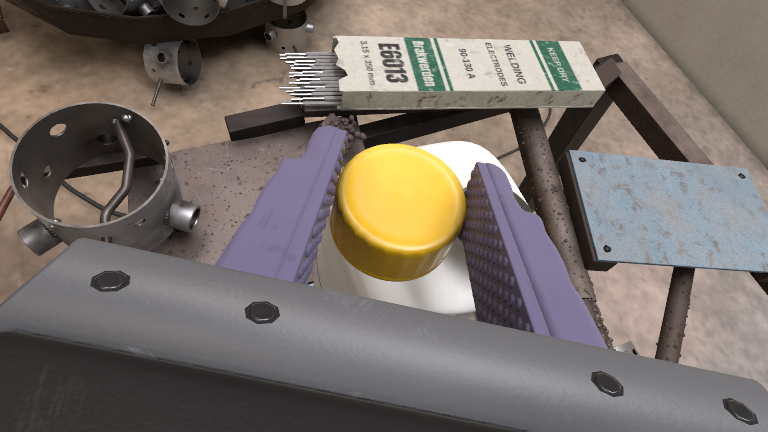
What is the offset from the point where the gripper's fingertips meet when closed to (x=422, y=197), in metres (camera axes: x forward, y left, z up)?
(-0.011, -0.006, -0.009)

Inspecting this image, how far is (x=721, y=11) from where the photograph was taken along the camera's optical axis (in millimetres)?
1523

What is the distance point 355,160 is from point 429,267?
4.6cm

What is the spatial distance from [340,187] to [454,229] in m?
0.041

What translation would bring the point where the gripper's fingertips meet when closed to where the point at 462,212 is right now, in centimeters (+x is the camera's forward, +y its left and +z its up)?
(-1.2, -2.0, -1.4)

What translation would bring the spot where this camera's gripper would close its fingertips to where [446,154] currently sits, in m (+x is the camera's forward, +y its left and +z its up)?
(0.106, -0.029, 0.021)

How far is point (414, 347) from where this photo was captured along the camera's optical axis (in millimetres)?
69

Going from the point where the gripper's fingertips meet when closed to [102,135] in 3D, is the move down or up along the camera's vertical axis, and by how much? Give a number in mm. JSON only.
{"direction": "up", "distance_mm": 62}

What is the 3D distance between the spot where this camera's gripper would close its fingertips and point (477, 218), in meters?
0.038

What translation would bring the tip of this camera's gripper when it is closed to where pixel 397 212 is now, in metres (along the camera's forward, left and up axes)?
(-0.016, 0.003, -0.014)

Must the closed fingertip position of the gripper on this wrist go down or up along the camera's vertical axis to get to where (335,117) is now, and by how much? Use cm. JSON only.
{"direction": "up", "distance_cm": 9.3}

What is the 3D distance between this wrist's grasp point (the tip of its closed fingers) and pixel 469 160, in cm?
11.1

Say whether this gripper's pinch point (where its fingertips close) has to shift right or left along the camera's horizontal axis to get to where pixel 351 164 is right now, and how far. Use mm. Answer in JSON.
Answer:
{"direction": "left", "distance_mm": 19}

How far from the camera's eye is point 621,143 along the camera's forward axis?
4.755 feet

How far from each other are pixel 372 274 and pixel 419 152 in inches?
1.89

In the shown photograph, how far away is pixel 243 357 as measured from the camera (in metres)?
0.061

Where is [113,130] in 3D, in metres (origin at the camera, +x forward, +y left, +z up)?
(0.456, 0.249, 0.079)

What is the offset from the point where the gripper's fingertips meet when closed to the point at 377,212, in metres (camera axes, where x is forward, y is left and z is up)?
(-0.018, 0.010, -0.014)

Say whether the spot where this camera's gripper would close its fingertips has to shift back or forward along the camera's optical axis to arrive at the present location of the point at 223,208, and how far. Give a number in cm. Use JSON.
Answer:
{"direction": "forward", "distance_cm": 31.5}

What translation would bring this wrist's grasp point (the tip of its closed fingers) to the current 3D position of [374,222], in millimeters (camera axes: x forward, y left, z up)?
(-20, 11, -17)
